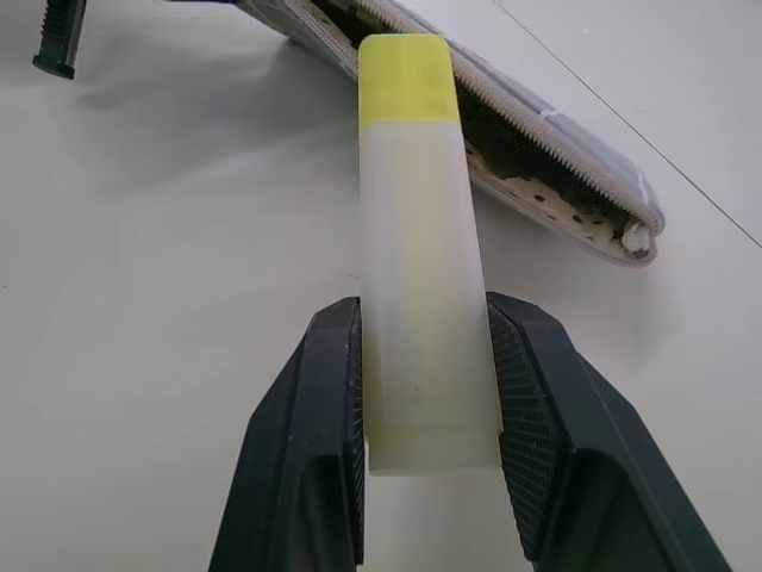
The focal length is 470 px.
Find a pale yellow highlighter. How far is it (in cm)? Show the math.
Position in the image: (423, 263)
Edge pixels: (365, 256), (478, 252)
Apparent span = √((478 − 365)² + (256 − 252)²) = 113 px
Actual span ≈ 2.3 cm
Distance = focal length × actual span ÷ apparent span = 470 × 2.3 ÷ 113 = 9.6 cm
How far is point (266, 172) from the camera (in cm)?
19.5
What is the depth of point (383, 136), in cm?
10.3
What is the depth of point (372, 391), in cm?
8.1
